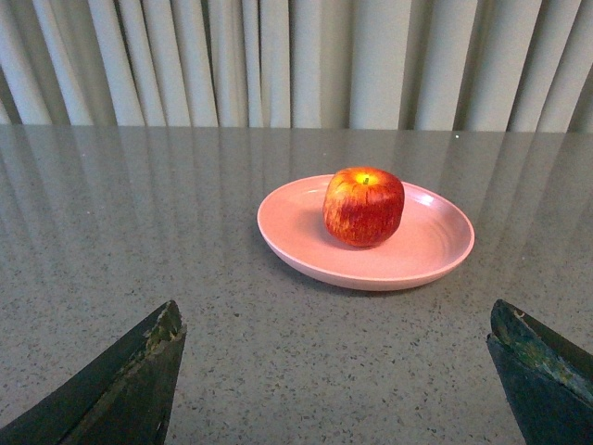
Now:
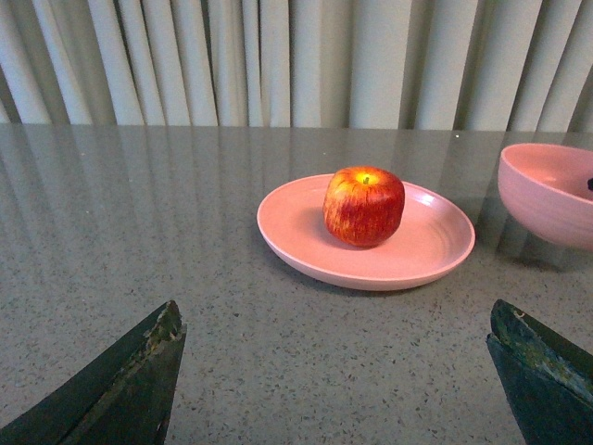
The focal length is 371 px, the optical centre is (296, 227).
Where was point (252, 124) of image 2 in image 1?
[252, 125]
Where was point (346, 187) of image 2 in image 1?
[345, 188]
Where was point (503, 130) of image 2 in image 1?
[503, 130]
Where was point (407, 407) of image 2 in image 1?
[406, 406]
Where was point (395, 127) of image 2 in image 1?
[394, 128]
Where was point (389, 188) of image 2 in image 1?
[389, 189]
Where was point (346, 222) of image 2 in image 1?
[346, 222]
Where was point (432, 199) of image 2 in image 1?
[431, 200]
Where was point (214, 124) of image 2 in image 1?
[214, 125]
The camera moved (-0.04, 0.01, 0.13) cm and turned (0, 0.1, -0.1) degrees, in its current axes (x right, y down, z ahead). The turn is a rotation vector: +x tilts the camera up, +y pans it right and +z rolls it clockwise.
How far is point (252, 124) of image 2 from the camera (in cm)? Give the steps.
In image 1: (252, 125)
Lens distortion: small
Corrected for the turn = (252, 125) rotated by (0, -0.1, 0.1) degrees = (252, 125)
Shift in y = 125 − 124 = 1 px, too small to triangulate
Estimated depth ≈ 71.7 cm
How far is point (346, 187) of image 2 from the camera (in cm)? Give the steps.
In image 1: (345, 188)
Lens distortion: small
Corrected for the turn = (345, 188) rotated by (0, -0.1, 0.1) degrees = (344, 188)
Shift in x = 344 − 346 = -2 px, too small to triangulate
Estimated depth ≈ 30.5 cm
